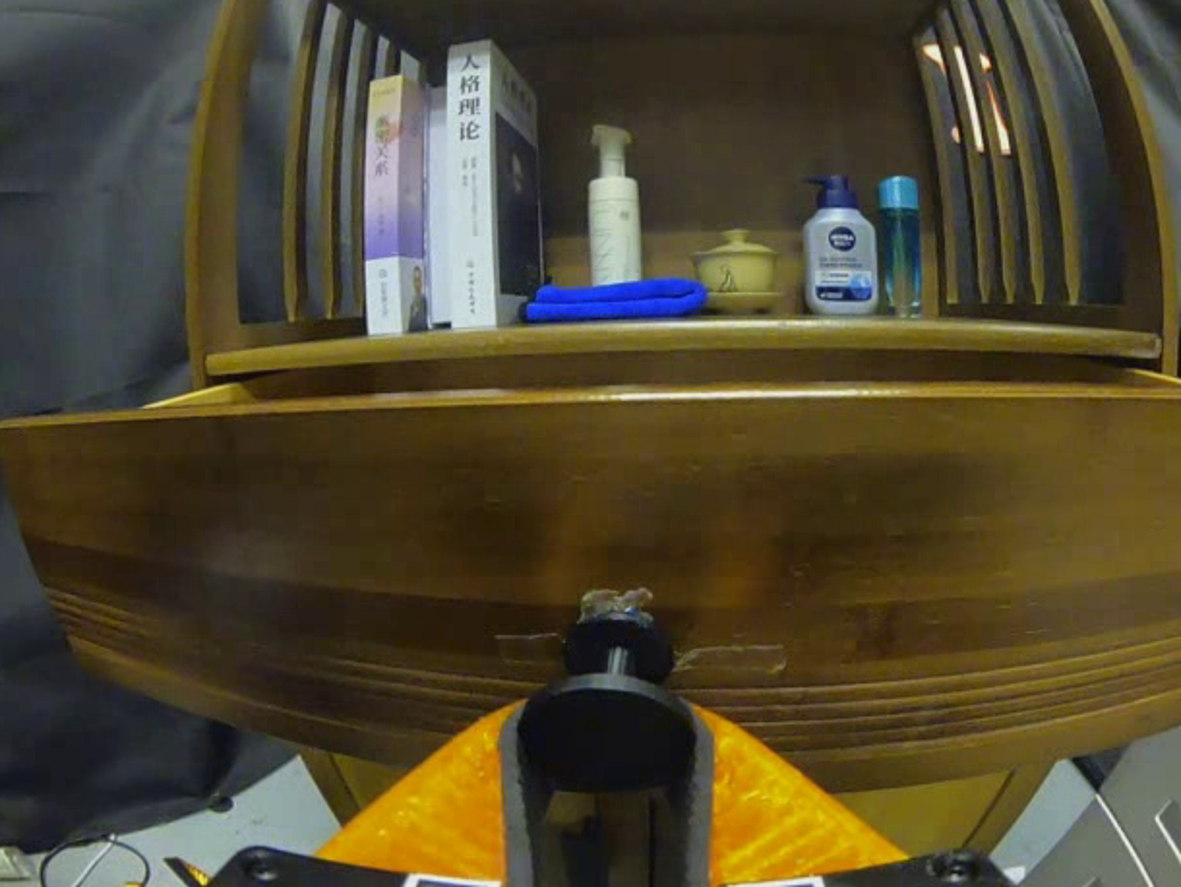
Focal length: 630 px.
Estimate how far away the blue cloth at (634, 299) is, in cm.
46.0
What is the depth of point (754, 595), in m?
0.15
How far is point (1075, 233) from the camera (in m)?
0.30
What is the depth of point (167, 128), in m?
0.65
